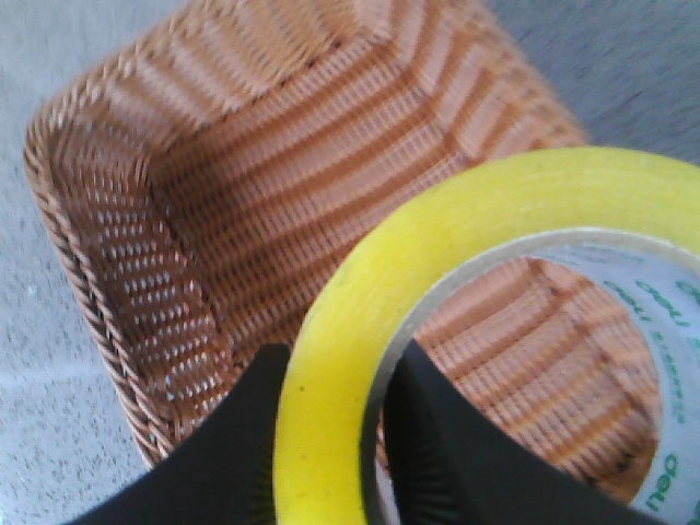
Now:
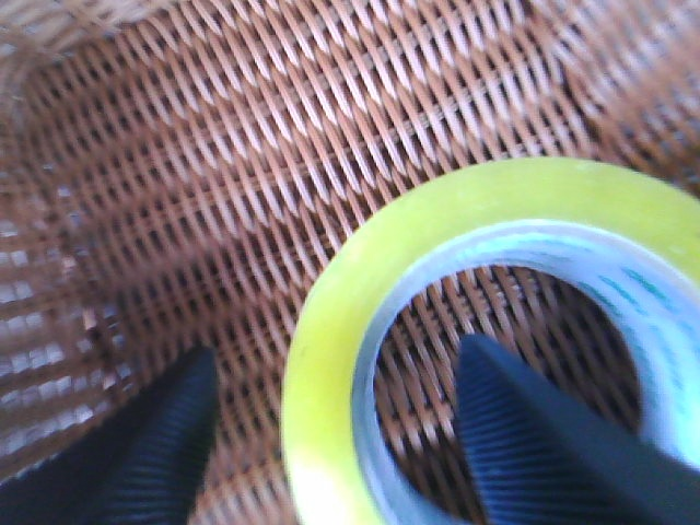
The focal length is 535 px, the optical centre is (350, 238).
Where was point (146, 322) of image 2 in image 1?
[232, 288]
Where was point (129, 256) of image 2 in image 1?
[219, 253]
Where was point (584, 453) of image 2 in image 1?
on the gripper
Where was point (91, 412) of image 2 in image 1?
[209, 337]
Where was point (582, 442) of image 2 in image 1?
on the gripper
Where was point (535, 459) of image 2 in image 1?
on the gripper
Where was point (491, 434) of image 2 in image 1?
on the gripper
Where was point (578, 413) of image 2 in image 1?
on the gripper
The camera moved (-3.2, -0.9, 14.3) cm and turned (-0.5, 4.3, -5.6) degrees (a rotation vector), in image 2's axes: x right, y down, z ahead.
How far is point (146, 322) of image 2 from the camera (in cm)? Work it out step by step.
Match in image 1: (232, 288)
Lens distortion: small
Without the rotation = (232, 288) rotated by (0.5, -4.3, 5.6) degrees = (185, 270)
Disparity in y = 270 - 322 = -52 px
Pixels from centre = 270 - 238 = 32 px
Depth = (focal length · move down - pixels from centre · move ahead) / disparity = (535 · (-0.9) - 32 · 14.3) / (-52) = (-481.5 - 457.6) / (-52) = -939.1 / (-52) = 18.1 cm
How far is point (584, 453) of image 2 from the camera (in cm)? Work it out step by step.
Match in image 1: it moves with the camera, so can't triangulate
Depth by eye ≈ 6.8 cm
